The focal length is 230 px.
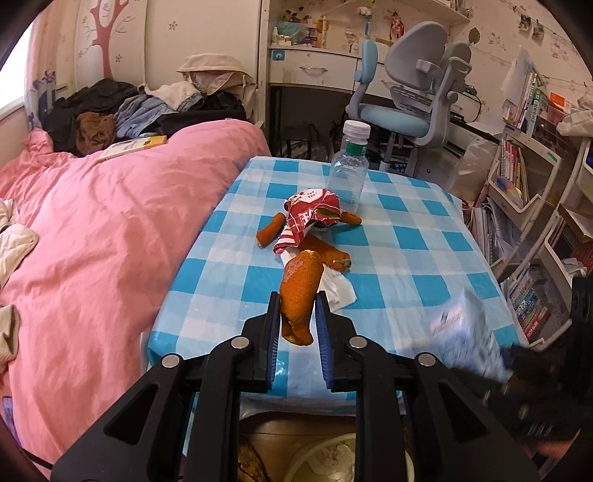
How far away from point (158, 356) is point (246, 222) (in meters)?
0.23

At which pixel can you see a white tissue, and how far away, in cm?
(343, 293), 26.1 cm

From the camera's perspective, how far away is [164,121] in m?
0.61

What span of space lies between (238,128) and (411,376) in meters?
0.68

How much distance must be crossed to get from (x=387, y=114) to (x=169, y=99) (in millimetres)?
823

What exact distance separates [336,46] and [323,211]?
153.4 cm

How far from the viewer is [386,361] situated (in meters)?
0.07

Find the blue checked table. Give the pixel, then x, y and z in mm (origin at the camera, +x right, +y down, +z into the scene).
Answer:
[408,267], at (164, 38, 302)

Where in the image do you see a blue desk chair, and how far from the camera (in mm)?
[400, 111], 691 mm

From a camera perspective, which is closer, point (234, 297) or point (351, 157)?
point (234, 297)

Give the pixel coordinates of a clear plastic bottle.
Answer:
(348, 167)

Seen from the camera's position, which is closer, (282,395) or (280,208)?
(282,395)

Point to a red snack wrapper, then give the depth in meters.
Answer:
(311,213), 0.269 meters

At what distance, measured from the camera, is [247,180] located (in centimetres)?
44.5

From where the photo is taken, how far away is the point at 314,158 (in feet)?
4.55

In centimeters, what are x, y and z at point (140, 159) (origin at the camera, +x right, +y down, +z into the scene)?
(-35.6, -18.9, 41.6)

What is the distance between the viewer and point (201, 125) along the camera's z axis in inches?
23.61

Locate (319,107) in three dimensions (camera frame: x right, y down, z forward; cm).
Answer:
(17.4, -95.6, 142.9)

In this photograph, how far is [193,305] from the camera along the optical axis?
22.9cm

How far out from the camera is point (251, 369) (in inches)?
2.64

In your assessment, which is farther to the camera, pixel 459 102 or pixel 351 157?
pixel 459 102

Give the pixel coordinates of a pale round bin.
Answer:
(330,460)

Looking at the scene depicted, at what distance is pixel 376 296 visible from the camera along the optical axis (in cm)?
26.2
